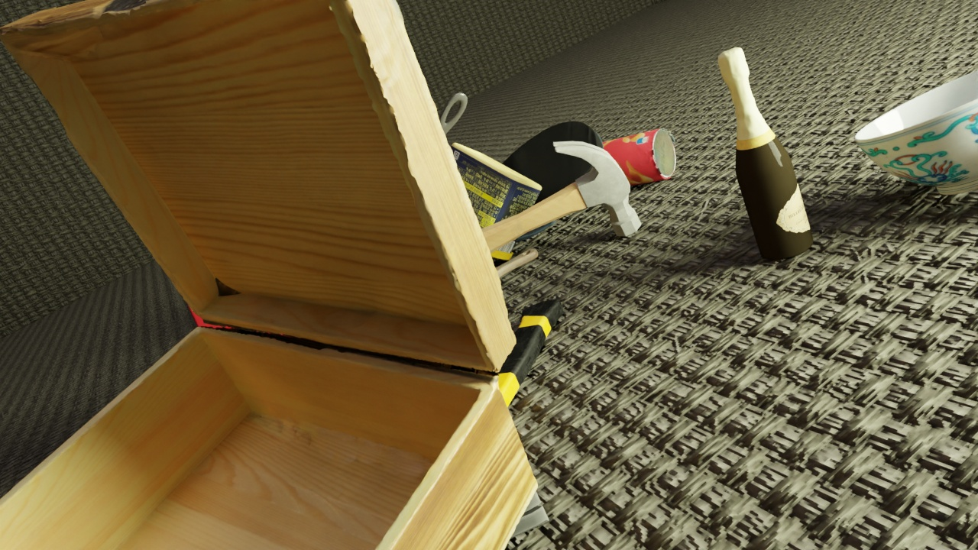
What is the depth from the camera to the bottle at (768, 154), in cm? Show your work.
Edges: (730, 48), (790, 257)
Real span across the line of sight ≈ 18.5 cm
Span in the image = √((790 − 730)² + (257 − 48)²) = 217 px
Focal length ≈ 700 px
Depth = focal length × real span ÷ span in the image = 700 × 18.5 ÷ 217 = 59.7 cm
